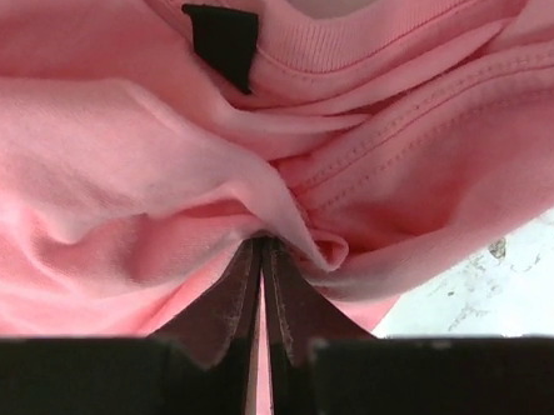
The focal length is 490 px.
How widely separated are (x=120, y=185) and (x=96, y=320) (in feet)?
0.198

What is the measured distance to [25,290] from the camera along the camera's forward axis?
0.522ft

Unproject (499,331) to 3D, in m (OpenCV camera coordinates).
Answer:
(0.081, 0.045, 0.181)

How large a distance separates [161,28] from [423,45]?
61 millimetres

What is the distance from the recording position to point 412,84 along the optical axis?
0.116m

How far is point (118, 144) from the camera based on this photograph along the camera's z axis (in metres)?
0.123

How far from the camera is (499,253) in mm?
155

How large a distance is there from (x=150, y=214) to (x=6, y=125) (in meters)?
0.044

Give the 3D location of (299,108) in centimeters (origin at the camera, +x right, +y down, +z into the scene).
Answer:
(0.6, -2.5, 12.0)

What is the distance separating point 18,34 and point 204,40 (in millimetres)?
46

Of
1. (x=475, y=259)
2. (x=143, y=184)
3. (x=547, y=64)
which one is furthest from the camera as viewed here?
(x=475, y=259)

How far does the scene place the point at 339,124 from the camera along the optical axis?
123 mm

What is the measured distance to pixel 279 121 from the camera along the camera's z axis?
121 millimetres

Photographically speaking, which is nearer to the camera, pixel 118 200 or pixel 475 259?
pixel 118 200

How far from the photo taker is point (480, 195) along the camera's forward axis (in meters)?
0.125

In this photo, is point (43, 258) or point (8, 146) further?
point (43, 258)

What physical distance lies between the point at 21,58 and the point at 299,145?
7.3 cm

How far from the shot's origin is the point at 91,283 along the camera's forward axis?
0.149 metres

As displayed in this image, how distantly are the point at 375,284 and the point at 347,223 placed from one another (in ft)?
0.067

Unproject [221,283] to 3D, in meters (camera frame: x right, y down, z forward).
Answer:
(-0.012, 0.016, 0.107)

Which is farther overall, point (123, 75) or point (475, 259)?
point (475, 259)

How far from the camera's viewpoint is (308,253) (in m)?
0.137

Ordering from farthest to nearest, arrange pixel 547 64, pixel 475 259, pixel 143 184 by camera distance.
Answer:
pixel 475 259, pixel 143 184, pixel 547 64
